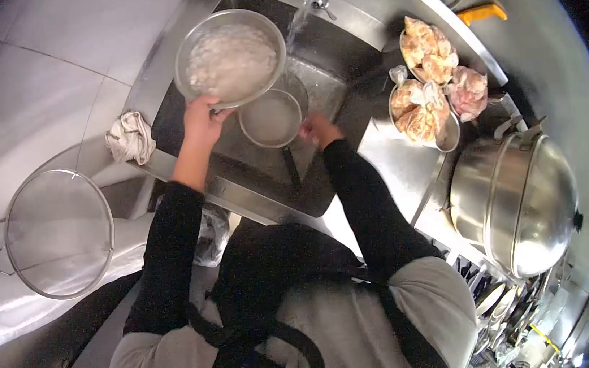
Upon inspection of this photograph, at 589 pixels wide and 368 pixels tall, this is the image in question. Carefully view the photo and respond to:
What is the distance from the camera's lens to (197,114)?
1.241 ft

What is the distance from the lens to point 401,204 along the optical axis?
60.5 cm

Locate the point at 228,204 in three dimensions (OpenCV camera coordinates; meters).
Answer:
(-0.168, 0.053, 0.552)

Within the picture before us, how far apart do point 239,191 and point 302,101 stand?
0.422 meters

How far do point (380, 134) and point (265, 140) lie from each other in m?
0.408

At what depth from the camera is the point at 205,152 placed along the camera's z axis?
1.285ft

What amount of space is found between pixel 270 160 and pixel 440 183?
59.4 centimetres

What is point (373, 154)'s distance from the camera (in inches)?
22.60

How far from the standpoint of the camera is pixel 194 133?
1.220ft

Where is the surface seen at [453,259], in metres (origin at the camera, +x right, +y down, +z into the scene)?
(0.717, 0.320, 0.767)

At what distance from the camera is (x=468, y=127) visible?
1.848 ft

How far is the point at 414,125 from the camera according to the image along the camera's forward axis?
433 mm

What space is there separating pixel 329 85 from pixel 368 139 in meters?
0.393

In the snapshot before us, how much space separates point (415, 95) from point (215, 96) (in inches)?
16.74

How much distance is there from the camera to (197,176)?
0.377 m

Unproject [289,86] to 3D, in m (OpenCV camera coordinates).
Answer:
(-0.015, -0.353, 0.758)

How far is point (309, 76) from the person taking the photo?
840 mm
